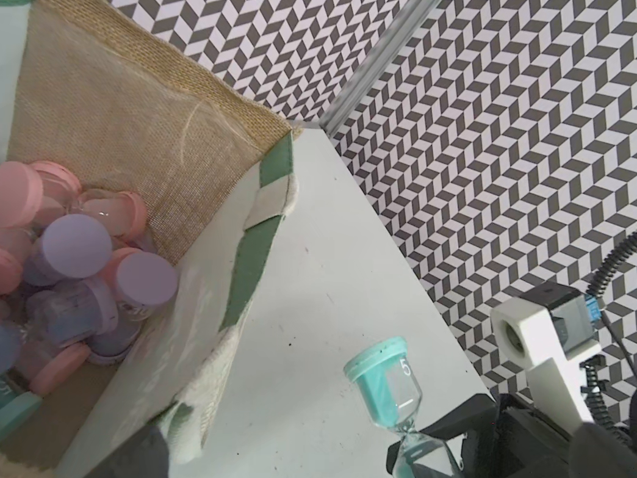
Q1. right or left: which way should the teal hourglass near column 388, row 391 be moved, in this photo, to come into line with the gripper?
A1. left

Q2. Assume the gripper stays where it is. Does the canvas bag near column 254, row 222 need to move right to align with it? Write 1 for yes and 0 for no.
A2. 1

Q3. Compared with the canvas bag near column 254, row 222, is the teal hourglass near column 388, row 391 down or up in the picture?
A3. down

